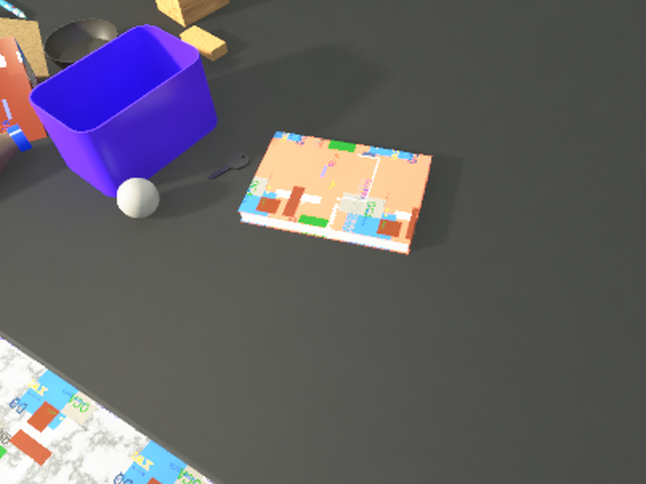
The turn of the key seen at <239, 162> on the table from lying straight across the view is 38 degrees.
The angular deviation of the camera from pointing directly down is 37 degrees.
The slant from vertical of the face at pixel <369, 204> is 90 degrees.
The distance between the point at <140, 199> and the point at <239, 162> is 0.124 m.
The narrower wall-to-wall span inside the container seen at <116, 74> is 0.104 m.
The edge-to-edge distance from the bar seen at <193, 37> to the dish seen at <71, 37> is 0.081 m.
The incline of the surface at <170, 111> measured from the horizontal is 90 degrees.
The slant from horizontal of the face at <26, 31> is 23 degrees.
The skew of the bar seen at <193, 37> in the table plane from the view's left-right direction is 42 degrees.
